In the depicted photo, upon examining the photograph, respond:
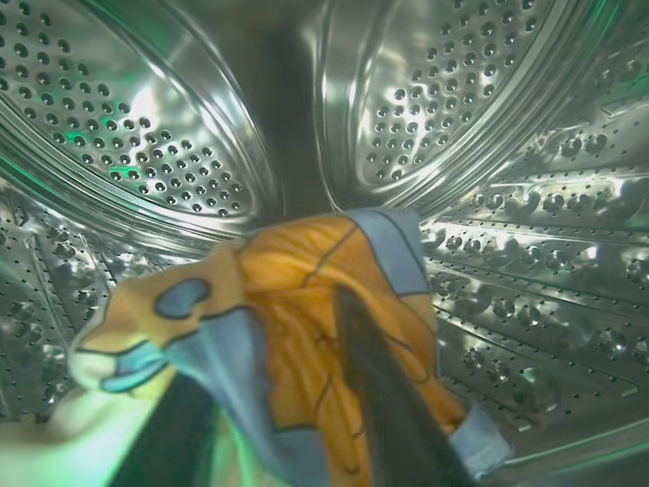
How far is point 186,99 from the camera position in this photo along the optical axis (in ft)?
0.854

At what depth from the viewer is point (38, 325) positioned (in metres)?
0.215

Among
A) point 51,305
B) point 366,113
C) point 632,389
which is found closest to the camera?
point 632,389

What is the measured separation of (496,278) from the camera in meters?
0.267

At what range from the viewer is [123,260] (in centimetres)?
29.2

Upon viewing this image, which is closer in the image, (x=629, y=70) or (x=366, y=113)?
(x=629, y=70)

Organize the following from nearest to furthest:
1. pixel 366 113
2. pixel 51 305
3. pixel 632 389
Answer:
pixel 632 389 < pixel 51 305 < pixel 366 113

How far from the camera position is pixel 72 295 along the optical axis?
0.244 meters

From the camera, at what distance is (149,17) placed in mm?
210

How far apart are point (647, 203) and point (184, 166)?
0.344m

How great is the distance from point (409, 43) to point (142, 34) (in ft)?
0.670

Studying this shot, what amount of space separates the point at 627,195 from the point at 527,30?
0.143m

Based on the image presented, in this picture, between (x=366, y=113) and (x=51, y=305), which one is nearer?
(x=51, y=305)

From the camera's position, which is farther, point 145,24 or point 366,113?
point 366,113

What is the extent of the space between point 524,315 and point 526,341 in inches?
0.75

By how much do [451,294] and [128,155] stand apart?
12.27 inches

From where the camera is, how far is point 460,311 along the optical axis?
268 millimetres

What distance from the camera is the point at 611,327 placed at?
19.7cm

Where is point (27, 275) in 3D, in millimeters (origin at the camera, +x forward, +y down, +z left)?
(227, 25, 223)

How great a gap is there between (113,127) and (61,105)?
4.1 cm

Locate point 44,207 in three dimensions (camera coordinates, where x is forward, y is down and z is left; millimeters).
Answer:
(265, -31, 245)

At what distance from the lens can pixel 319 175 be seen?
0.311 meters

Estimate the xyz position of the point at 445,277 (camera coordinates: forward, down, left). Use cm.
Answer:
(29.7, 3.0, -10.5)
